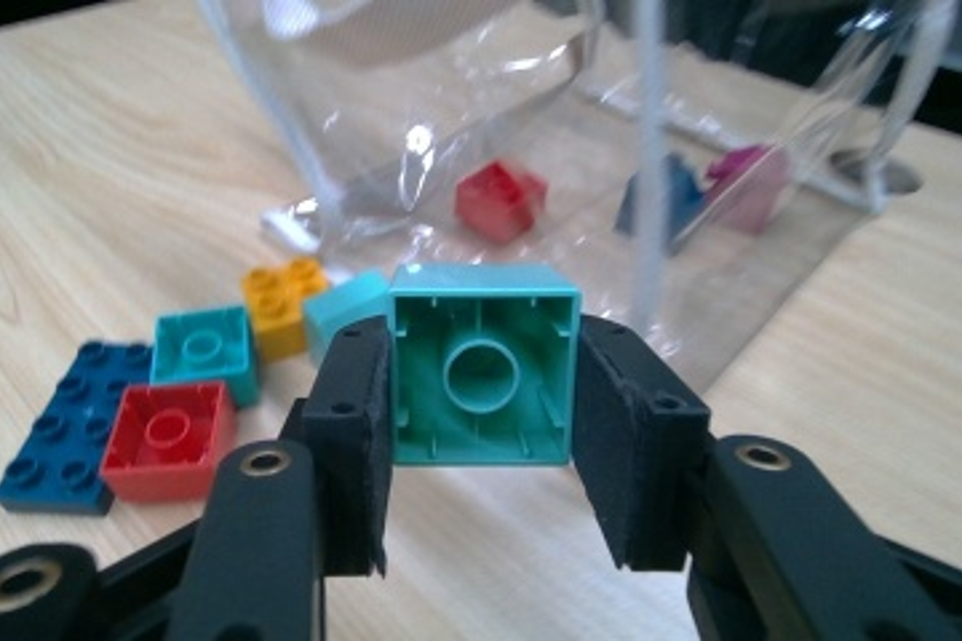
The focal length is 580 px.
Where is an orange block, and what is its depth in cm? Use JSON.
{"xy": [276, 289], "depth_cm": 22.7}
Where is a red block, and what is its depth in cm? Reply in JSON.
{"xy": [175, 423], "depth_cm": 18.3}
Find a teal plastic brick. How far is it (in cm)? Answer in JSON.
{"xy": [466, 380], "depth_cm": 10.4}
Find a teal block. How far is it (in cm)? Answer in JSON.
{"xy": [356, 300], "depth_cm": 20.6}
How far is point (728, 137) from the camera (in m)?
0.346
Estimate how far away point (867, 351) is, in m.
0.240
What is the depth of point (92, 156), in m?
0.322
